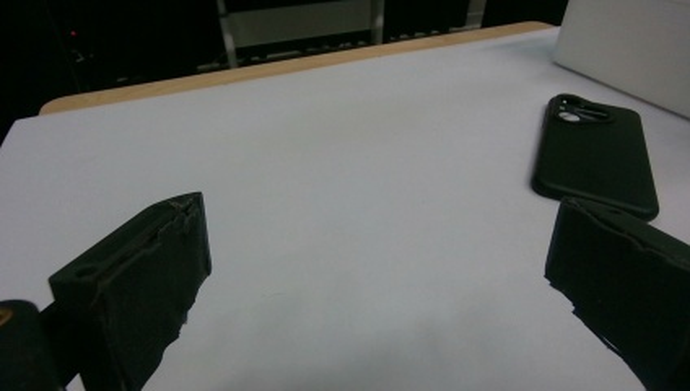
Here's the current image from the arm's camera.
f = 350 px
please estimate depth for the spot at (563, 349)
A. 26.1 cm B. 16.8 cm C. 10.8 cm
B. 16.8 cm
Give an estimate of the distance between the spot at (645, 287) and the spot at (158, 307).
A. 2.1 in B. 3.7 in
B. 3.7 in
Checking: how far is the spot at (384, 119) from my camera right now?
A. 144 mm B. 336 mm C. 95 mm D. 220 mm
B. 336 mm
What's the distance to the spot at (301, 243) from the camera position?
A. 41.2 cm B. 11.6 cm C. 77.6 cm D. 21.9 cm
D. 21.9 cm
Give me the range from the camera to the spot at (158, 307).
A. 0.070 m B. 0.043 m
A. 0.070 m
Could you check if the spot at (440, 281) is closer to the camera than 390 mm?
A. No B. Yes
B. Yes
